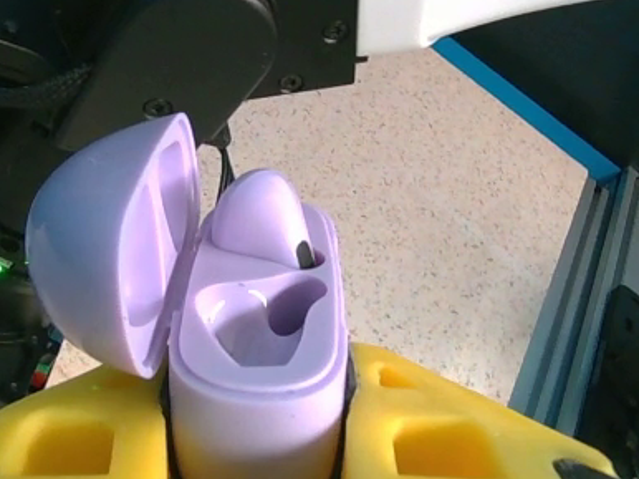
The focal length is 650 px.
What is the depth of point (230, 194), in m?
0.087
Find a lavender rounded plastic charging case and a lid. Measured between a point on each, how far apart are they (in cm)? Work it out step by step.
Lavender rounded plastic charging case: at (235, 299), depth: about 7.9 cm
Lid: at (113, 221), depth: about 6.8 cm
Difference across the image: about 1.7 cm
Depth difference = 7.9 - 6.8 = 1.1 cm
Straight-line distance = sqrt(difference across the image^2 + depth difference^2) = sqrt(1.7^2 + 1.1^2) = 2.0 cm
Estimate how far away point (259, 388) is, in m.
0.064
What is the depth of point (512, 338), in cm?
46.7
